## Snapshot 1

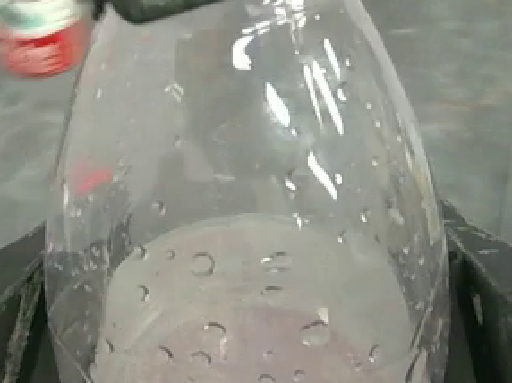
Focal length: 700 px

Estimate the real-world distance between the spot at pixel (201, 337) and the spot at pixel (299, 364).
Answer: 0.012 meters
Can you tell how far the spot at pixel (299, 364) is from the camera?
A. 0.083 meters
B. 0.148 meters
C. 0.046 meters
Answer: A
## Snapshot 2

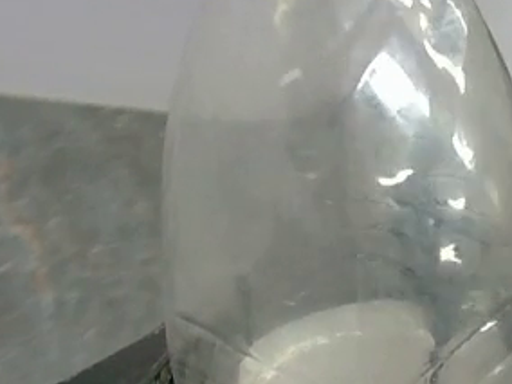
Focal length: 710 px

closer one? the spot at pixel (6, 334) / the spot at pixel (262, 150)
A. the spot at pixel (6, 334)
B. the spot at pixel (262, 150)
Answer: B
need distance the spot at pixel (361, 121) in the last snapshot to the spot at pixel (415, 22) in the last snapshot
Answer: 0.014 meters
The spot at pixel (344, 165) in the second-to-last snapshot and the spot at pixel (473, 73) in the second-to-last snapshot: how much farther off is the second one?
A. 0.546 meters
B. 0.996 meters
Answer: A
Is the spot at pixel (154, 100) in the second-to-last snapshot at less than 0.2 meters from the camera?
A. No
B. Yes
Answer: B
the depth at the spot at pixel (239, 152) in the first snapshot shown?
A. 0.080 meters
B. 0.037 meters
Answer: A
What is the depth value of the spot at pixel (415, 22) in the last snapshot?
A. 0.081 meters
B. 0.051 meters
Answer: A
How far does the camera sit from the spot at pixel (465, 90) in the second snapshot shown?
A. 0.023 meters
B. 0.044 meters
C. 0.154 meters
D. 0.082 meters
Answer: D
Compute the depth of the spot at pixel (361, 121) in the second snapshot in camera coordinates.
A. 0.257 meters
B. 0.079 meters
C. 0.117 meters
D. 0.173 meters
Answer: B
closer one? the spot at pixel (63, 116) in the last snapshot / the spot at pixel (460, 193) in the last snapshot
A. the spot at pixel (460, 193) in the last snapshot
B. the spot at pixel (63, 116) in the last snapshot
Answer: A
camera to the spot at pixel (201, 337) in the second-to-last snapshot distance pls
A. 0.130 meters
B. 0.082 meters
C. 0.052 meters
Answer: B
